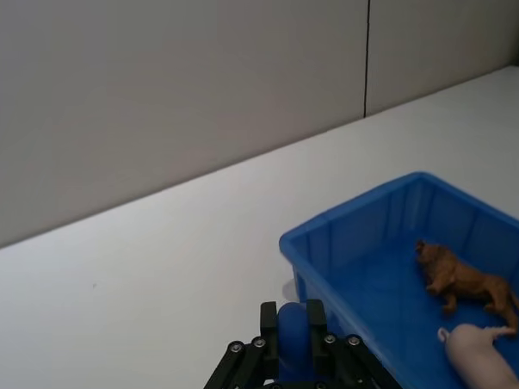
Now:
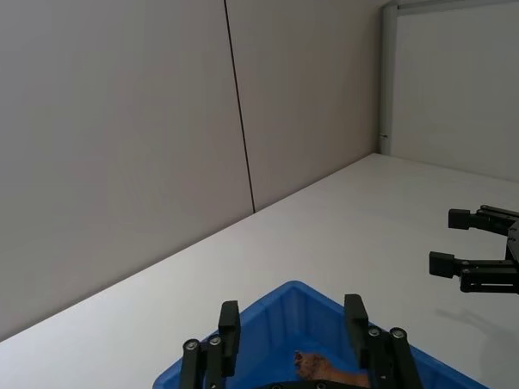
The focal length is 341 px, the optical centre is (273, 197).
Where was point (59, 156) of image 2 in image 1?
[190, 25]
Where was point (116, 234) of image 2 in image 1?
[233, 116]
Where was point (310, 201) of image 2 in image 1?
[429, 111]
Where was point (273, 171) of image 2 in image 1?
[393, 72]
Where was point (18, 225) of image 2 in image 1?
[153, 92]
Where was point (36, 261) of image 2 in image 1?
[165, 130]
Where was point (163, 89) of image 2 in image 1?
out of view
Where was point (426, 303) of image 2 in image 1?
out of view
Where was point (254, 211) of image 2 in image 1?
[365, 115]
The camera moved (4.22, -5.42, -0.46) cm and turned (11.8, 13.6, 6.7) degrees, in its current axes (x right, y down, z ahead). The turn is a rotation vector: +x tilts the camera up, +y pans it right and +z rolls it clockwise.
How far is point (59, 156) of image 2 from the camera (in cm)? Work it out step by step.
Match in image 1: (190, 25)
Lens distortion: small
Corrected for the turn = (190, 25) rotated by (-11.8, -13.6, -6.7) degrees = (91, 110)
Parallax in y = 110 − 156 = -46 px
Pixels from centre = 110 − 197 = -87 px
Depth = (focal length × move down − pixels from centre × move ahead) / parallax = (341 × (-5.42) − (-87) × (-0.46)) / (-46) = (-1848.22 − 40.02) / (-46) = -1888.24 / (-46) = 41.0 cm
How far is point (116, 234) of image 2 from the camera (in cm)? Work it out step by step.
Match in image 1: (233, 116)
Lens distortion: small
Corrected for the turn = (233, 116) rotated by (-11.8, -13.6, -6.7) degrees = (144, 195)
Parallax in y = 195 − 234 = -39 px
Pixels from centre = 195 − 197 = -2 px
Depth = (focal length × move down − pixels from centre × move ahead) / parallax = (341 × (-5.42) − (-2) × (-0.46)) / (-39) = (-1848.22 − 0.92) / (-39) = -1849.14 / (-39) = 47.4 cm
